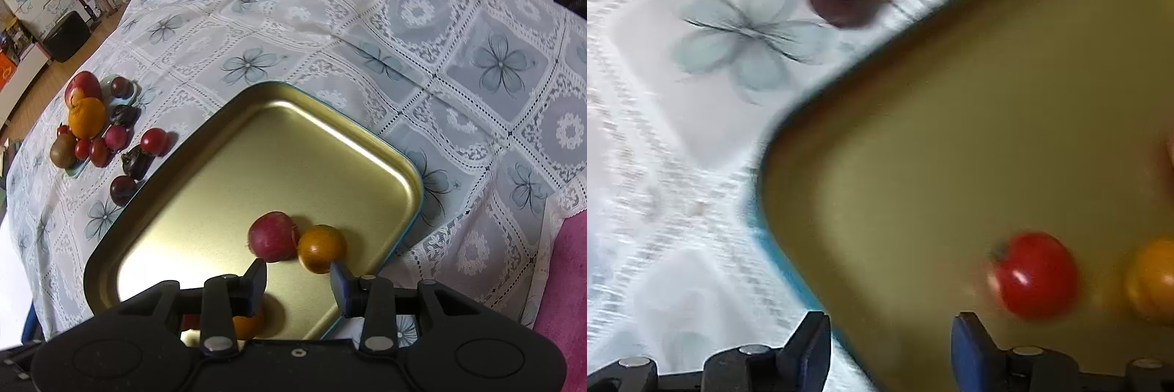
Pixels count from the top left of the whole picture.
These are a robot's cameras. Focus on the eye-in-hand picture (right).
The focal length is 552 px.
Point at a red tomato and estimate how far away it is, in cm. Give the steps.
Location: (1034, 274)
Edges: (1013, 314), (1061, 243)
Size in pixels = √((1061 − 1013)² + (314 − 243)²) = 86 px
Real size ≈ 3.3 cm
Distance = focal length × real size ÷ size in pixels = 552 × 3.3 ÷ 86 = 21.2 cm
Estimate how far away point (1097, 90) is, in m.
0.253
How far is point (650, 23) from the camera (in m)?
0.242
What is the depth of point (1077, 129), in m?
0.245
